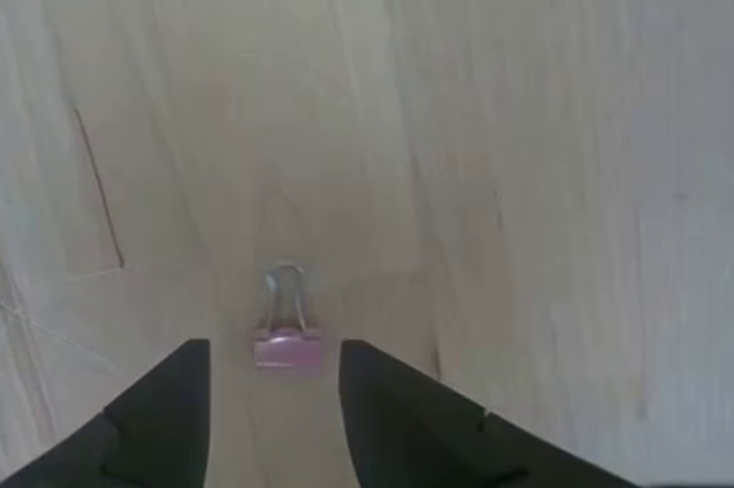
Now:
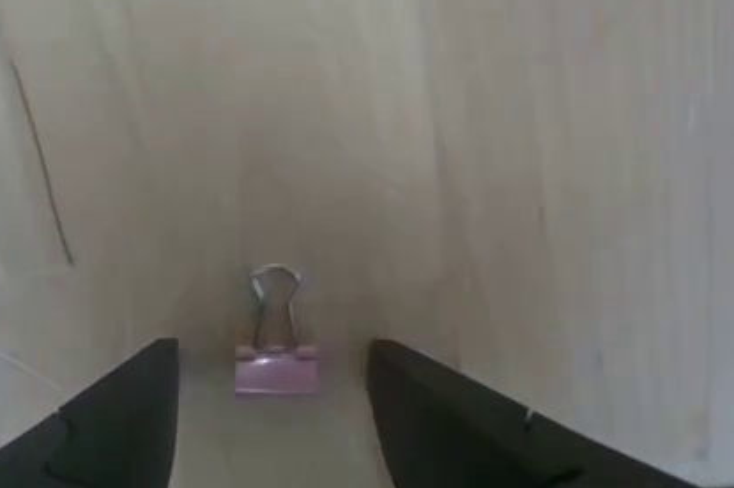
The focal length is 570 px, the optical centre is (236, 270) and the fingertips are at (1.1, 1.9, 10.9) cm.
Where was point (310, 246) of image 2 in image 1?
[311, 247]
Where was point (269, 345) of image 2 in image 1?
[281, 328]
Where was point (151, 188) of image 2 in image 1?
[185, 204]
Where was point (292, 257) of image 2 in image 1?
[298, 254]
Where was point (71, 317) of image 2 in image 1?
[124, 310]
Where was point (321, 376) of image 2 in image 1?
[324, 352]
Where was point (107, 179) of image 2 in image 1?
[150, 197]
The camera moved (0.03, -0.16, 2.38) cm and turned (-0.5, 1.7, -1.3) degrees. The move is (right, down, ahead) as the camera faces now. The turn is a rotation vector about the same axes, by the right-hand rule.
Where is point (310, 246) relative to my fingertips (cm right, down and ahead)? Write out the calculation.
Match in image 1: (311, 247)
Lens distortion: small, but the point shifts too little to triangulate reliably
Depth by eye ≈ 9.2 cm
Right of the camera = (x - centre x) · depth / focal length = (310 - 236) · 9.2 / 570 = 1.2 cm
Down from the camera = (y - centre y) · depth / focal length = (246 - 270) · 9.2 / 570 = -0.4 cm
From the fingertips = (right, down, depth) - fingertips = (1.2, -0.4, 9.2) - (1.1, 1.9, 10.9) = (0.1, -2.3, -1.7) cm
Between the fingers? no
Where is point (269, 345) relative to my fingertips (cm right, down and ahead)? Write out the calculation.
Match in image 1: (281, 328)
Lens distortion: small
Corrected for the turn = (281, 328) rotated by (0.5, -1.7, 1.3) degrees = (263, 324)
Shift in y = 324 - 345 = -21 px
Pixels from centre = 324 - 270 = 54 px
Depth = (focal length · move down - pixels from centre · move ahead) / shift = (570 · (-0.16) - 54 · 2.38) / (-21) = (-91.2 - 128.52) / (-21) = -219.72 / (-21) = 10.5 cm
Right of the camera = (x - centre x) · depth / focal length = (269 - 236) · 10.5 / 570 = 0.6 cm
Down from the camera = (y - centre y) · depth / focal length = (345 - 270) · 10.5 / 570 = 1.4 cm
From the fingertips = (right, down, depth) - fingertips = (0.6, 1.4, 10.5) - (1.1, 1.9, 10.9) = (-0.5, -0.5, -0.4) cm
Between the fingers? yes
